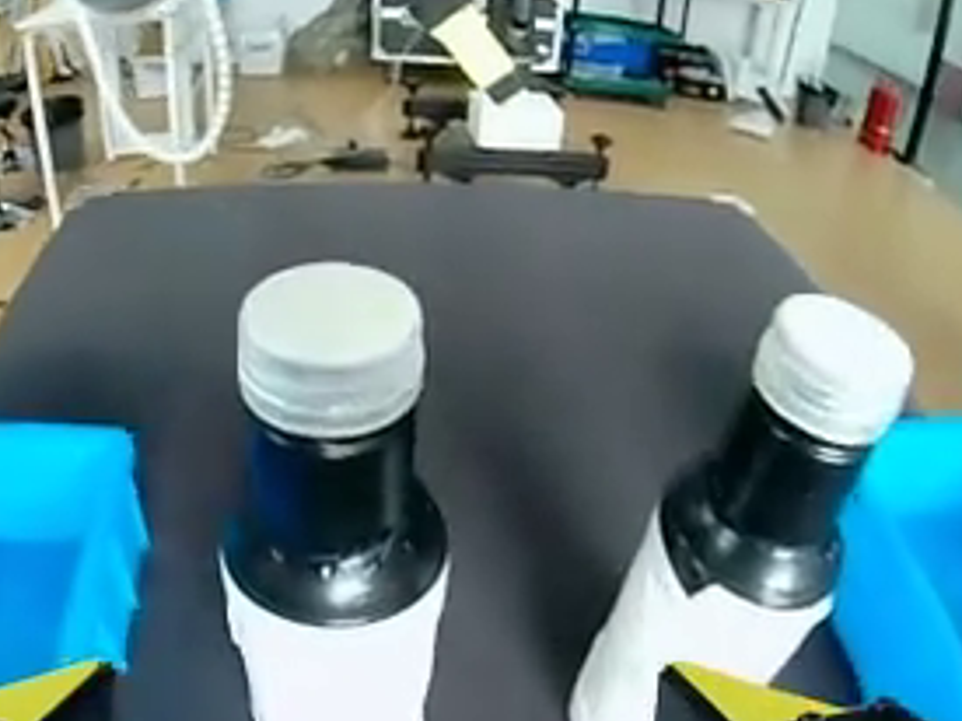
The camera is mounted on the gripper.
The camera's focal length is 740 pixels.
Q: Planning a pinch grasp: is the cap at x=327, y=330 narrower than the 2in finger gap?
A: yes
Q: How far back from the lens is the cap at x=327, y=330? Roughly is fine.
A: about 6in
